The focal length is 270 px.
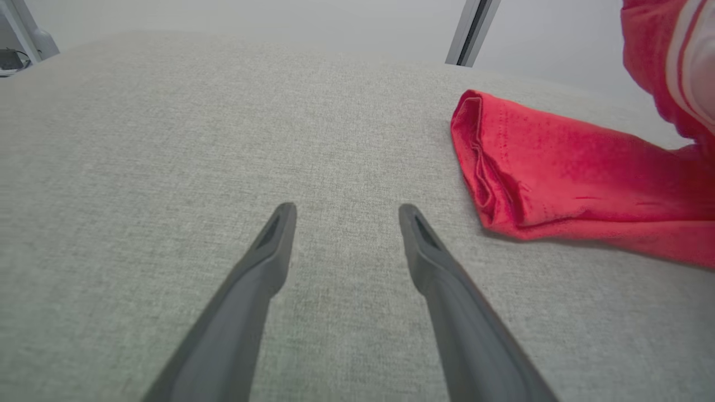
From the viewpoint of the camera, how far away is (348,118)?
21.7 cm

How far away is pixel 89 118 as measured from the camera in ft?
0.618

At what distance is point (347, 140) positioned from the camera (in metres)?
0.196

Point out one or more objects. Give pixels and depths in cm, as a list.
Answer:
- garment (558,179): 16.5 cm

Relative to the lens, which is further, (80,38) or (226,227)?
(80,38)

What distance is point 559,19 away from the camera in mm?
583

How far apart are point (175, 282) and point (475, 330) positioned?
0.394 feet

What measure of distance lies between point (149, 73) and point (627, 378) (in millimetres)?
387

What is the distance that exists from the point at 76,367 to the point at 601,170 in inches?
11.06

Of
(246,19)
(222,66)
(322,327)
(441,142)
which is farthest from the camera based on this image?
(246,19)

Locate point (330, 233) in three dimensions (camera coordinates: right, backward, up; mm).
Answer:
(-14, -142, -22)

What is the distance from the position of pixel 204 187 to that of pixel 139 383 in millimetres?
93

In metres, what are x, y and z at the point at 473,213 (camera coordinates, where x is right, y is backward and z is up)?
(0.069, -0.162, -0.013)

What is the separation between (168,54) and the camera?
28.3cm

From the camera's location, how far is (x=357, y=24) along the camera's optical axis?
23.52 inches

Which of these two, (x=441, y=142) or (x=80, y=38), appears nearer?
(x=441, y=142)

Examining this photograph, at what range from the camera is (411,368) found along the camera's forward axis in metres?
0.107

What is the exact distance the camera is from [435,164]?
18.8 centimetres
